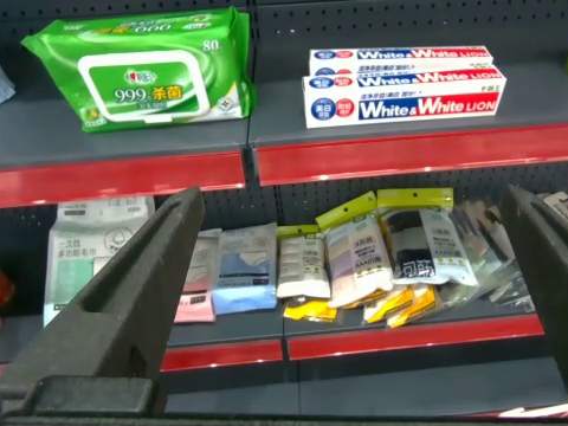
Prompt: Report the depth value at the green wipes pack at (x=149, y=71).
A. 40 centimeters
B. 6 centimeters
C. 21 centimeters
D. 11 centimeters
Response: A. 40 centimeters

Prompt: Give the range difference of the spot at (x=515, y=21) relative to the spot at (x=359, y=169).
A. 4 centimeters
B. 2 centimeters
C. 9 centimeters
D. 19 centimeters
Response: D. 19 centimeters

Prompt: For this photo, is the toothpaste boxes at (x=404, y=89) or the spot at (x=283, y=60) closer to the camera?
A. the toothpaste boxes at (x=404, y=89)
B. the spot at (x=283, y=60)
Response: A. the toothpaste boxes at (x=404, y=89)

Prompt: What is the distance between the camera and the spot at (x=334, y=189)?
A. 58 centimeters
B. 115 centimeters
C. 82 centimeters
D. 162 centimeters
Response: C. 82 centimeters

